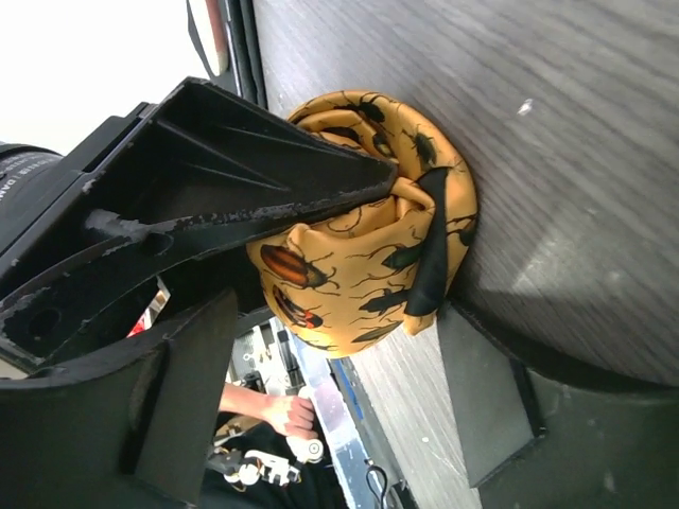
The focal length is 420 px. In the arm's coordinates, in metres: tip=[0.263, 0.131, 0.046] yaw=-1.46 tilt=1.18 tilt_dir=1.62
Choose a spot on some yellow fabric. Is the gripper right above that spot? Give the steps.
Yellow fabric: pixel (337, 275)
Where the gripper would land: (333, 304)
Offset right in the image ≈ 0.009 m
Offset up in the image ≈ 0.027 m
Image right, in the arm's axes = (cos(yaw), sin(yaw)) = (cos(-1.46), sin(-1.46)) = (0.111, -0.994)
Image up, in the arm's axes = (-sin(yaw), cos(yaw)) = (0.994, 0.111)
Move = offset right * image right + offset up * image up = 0.009 * (0.111, -0.994) + 0.027 * (0.994, 0.111) = (0.028, -0.006) m
Target = tip + move = (0.263, 0.131) + (0.028, -0.006) = (0.291, 0.125) m
Length of the move = sqrt(0.028^2 + (-0.006)^2) = 0.029 m
Lined up (within 0.02 m)? 0.029 >= 0.02, so no
